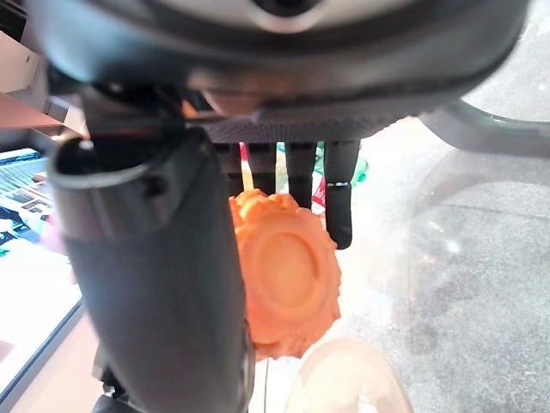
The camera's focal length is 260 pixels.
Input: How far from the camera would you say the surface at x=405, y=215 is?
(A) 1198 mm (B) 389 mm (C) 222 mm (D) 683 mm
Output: (D)
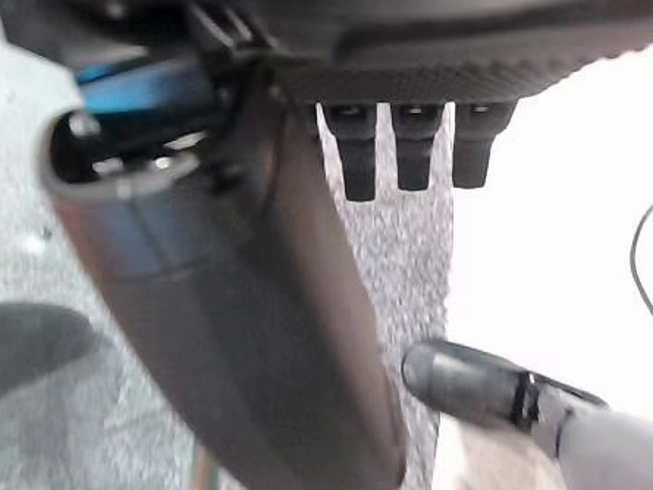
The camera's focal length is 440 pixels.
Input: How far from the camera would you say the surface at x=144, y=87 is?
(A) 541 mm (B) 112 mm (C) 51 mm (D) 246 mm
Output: (C)
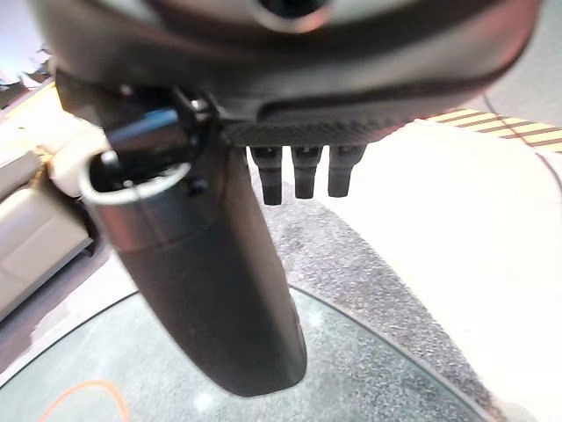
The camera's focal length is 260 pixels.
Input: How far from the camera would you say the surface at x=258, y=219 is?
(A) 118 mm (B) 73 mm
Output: (B)
